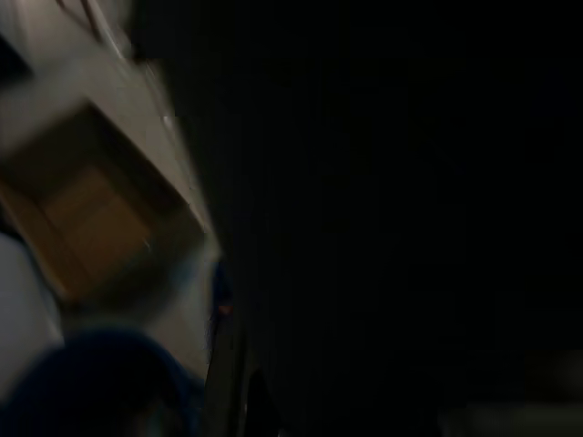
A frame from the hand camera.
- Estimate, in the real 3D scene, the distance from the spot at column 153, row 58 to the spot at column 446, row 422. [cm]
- around 16.4cm
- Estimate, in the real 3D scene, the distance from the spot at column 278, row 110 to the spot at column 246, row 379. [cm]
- around 7.0cm
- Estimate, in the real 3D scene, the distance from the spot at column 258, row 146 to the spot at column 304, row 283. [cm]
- around 4.0cm
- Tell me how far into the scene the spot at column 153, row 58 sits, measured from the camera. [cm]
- around 15.6cm
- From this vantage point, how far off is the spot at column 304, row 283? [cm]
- around 9.0cm
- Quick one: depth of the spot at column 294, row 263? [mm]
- around 92mm
